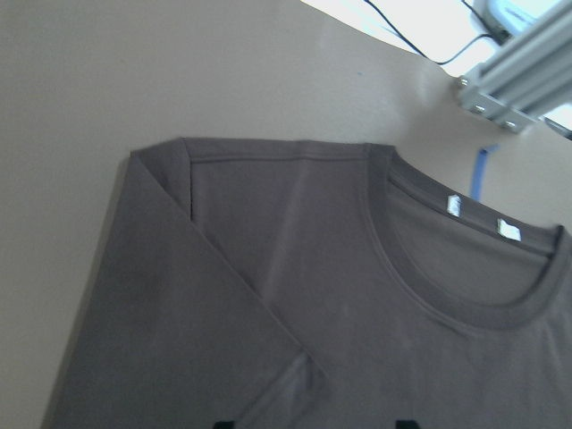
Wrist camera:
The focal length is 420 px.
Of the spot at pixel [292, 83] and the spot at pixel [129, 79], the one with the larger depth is the spot at pixel [292, 83].
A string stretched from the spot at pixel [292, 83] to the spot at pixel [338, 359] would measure 194 mm.
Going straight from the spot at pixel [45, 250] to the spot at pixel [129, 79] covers 117 mm.
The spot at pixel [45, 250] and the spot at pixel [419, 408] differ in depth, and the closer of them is the spot at pixel [45, 250].
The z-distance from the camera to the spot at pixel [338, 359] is 259 mm.
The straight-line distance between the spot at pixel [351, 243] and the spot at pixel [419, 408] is 115 mm.
